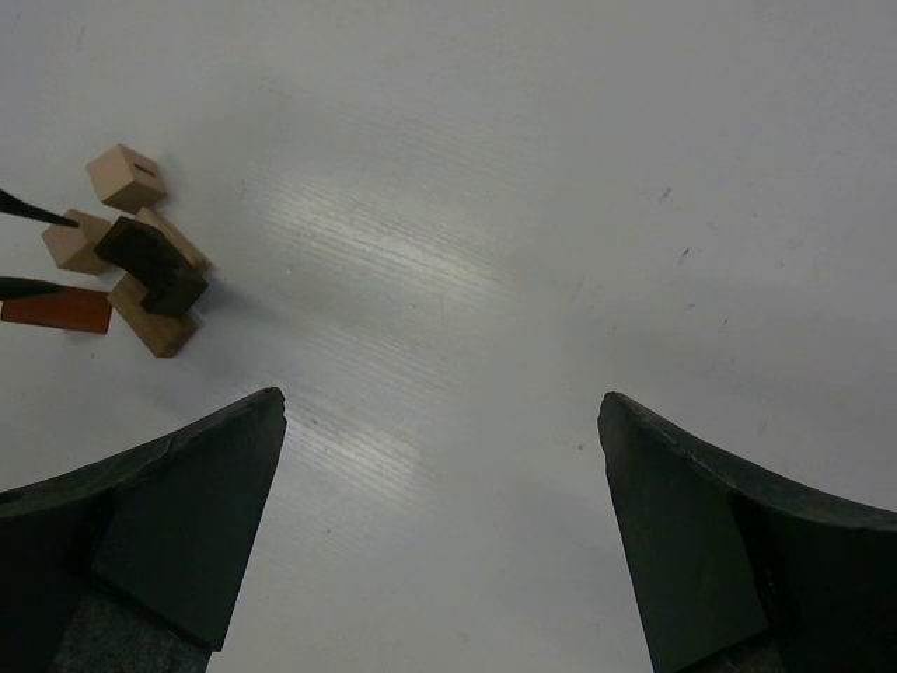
Tell me the distance between the cube seen at (126, 178) and the reddish-brown block seen at (76, 309). Reply in plain English.
Going straight from the cube seen at (126, 178) to the reddish-brown block seen at (76, 309) covers 9.9 centimetres.
Looking at the picture, what's the actual width of the cube seen at (126, 178)? Reply in plain English.
Width-wise, the cube seen at (126, 178) comes in at 4.3 centimetres.
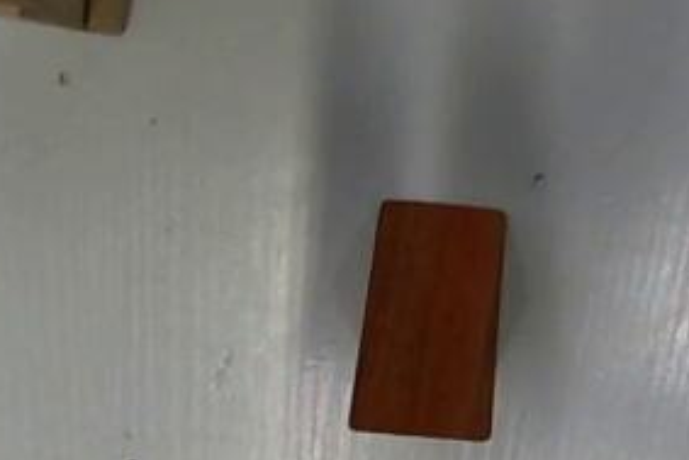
Looking at the picture, what's the actual width of the reddish-brown wooden block seen at (437, 281)? Reply in plain English.
Width-wise, the reddish-brown wooden block seen at (437, 281) comes in at 2.8 centimetres.
